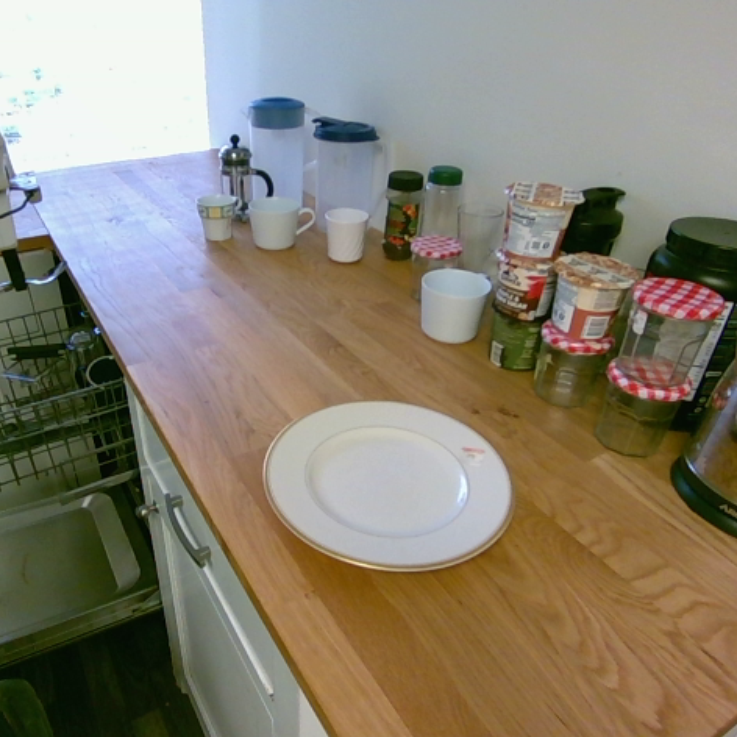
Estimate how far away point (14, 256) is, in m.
0.944
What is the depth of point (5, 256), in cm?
93.8
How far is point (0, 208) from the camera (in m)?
0.832
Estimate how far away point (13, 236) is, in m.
0.853
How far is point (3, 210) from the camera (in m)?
0.834
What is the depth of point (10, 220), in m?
0.842
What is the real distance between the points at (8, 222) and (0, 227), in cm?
1.2
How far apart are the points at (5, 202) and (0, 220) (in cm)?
2.7
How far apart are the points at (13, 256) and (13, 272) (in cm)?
2.8
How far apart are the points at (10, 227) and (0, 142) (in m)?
0.125
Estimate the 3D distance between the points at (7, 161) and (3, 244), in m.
0.122
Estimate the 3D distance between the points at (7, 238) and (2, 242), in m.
0.009
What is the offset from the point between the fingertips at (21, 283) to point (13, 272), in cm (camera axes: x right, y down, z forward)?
-0.1, -1.4, -2.6
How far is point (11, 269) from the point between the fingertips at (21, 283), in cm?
3.5
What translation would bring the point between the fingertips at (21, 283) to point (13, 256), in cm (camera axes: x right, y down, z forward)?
0.7, -3.5, -4.2
